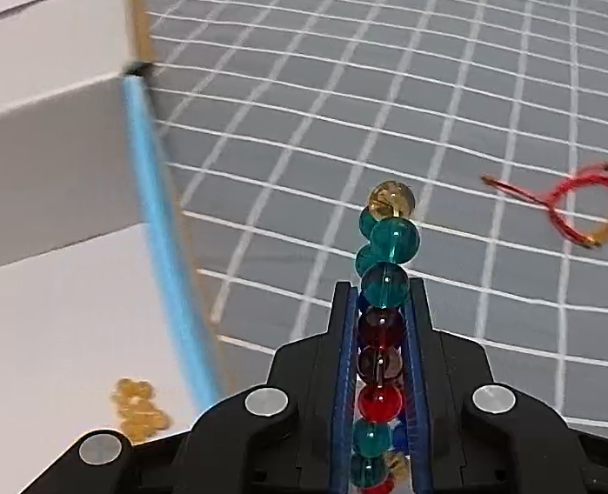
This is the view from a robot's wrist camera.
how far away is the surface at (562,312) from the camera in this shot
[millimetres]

291 millimetres or so.

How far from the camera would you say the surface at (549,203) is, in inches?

That's 13.1 inches.

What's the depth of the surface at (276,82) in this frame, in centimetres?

About 41.9 centimetres.

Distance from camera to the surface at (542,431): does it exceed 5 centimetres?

yes

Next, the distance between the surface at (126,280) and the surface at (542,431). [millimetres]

Looks like 288 millimetres.

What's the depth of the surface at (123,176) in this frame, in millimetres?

Looks like 299 millimetres.

